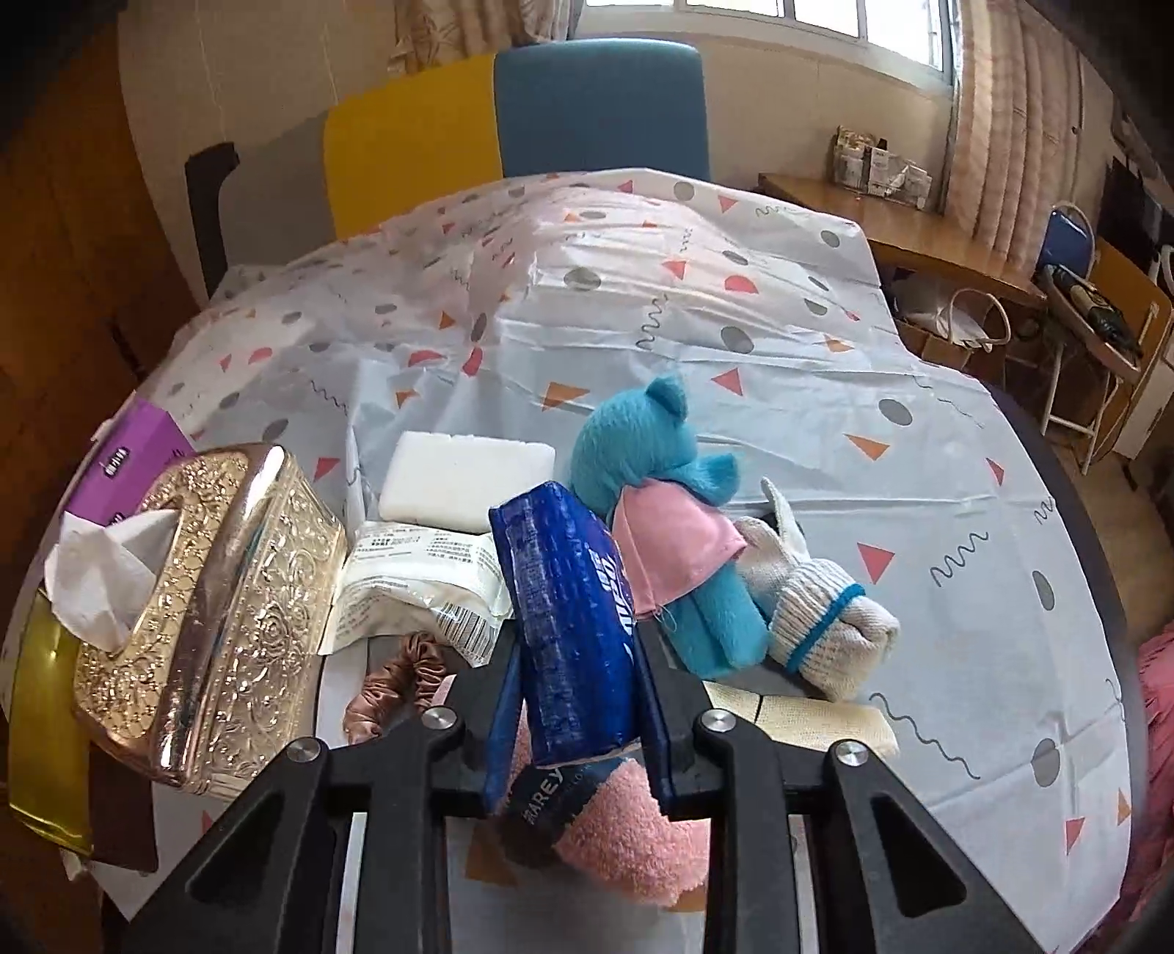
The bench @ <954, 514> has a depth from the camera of 23 cm.
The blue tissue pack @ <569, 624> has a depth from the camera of 10 cm.
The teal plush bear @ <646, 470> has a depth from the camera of 21 cm.
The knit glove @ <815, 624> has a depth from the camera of 16 cm.
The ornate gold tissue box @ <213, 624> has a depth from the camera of 13 cm.
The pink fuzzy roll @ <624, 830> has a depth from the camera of 13 cm.
